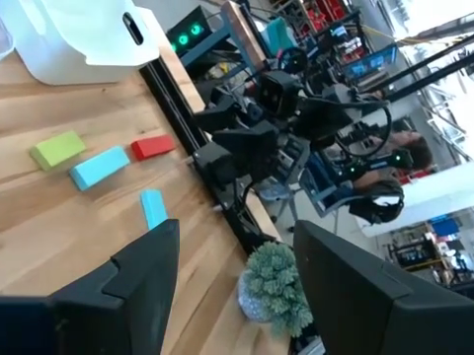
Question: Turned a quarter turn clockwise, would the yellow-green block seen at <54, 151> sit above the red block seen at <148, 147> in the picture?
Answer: Yes

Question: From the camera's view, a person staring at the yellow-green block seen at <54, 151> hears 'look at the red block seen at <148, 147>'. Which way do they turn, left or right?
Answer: Right

